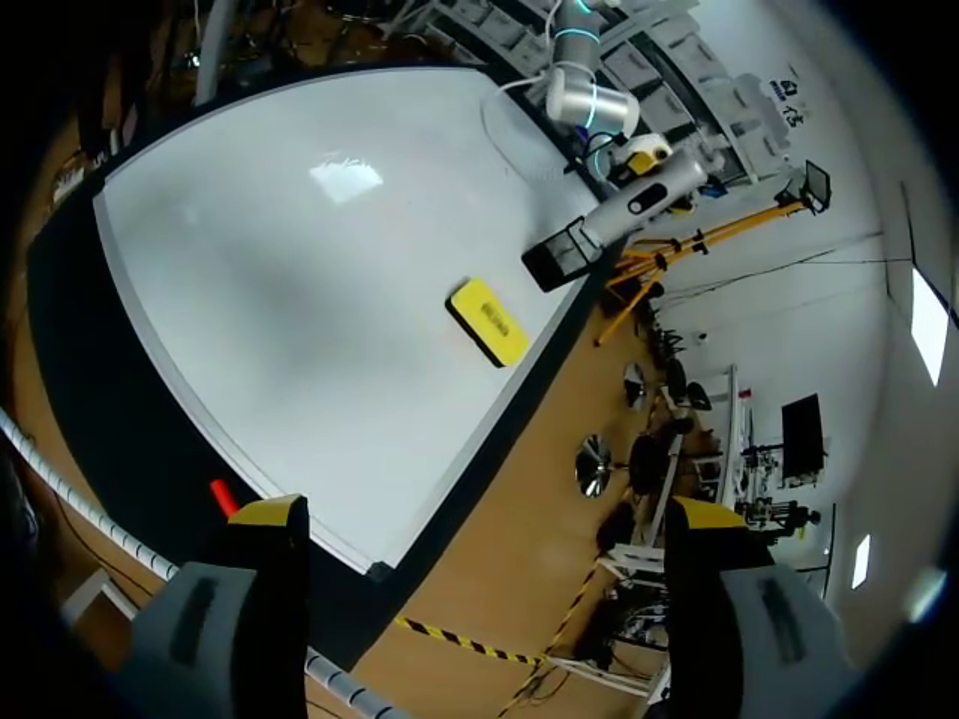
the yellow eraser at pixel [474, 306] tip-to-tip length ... 110 mm
